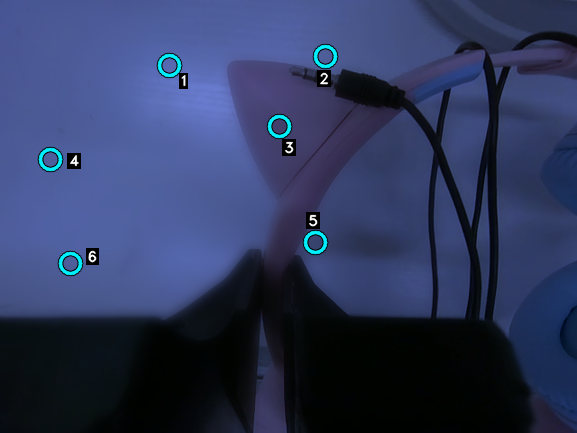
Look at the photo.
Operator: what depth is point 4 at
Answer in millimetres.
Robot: 260
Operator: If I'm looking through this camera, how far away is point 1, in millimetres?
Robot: 240
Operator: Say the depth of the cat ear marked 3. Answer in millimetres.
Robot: 121
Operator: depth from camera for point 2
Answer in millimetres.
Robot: 234
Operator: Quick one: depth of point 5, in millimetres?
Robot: 267
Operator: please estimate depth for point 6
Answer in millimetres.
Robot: 281
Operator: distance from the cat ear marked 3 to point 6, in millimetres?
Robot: 244
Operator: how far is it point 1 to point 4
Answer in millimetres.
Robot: 114
